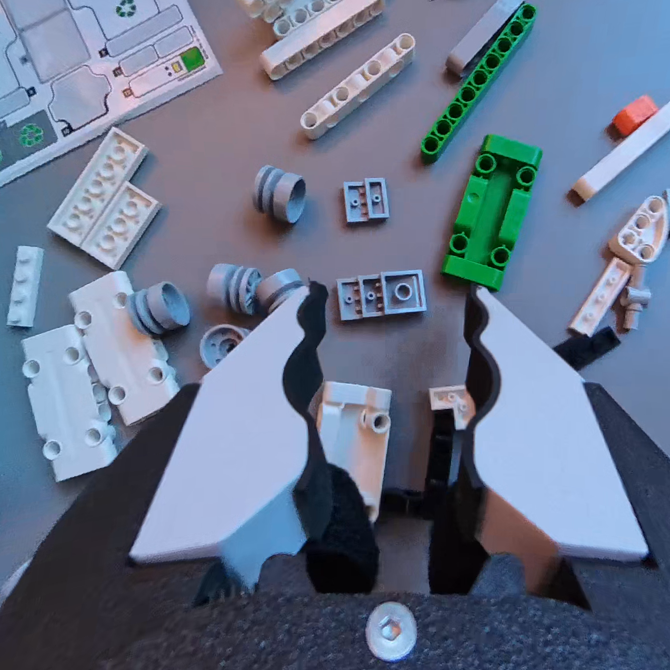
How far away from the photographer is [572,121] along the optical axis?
15.4cm

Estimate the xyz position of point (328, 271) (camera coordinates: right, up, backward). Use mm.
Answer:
(0, 26, -170)

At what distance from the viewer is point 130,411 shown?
0.17m

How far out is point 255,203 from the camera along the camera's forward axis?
163 mm

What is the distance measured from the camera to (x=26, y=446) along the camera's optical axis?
18.9 centimetres

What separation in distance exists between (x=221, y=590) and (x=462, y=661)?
35 mm

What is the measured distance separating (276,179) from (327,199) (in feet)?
0.07

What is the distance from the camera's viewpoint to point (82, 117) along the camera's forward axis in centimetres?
19.3

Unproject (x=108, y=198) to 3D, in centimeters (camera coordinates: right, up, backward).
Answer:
(-8.6, 5.5, -18.4)

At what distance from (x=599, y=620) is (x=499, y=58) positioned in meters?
0.18

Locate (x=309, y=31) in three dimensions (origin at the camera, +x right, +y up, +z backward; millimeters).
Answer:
(-8, 119, -169)

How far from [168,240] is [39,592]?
0.14 metres

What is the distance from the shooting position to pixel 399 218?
0.17 m

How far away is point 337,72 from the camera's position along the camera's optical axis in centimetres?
17.5

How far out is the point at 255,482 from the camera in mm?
74

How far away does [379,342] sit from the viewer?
0.16m
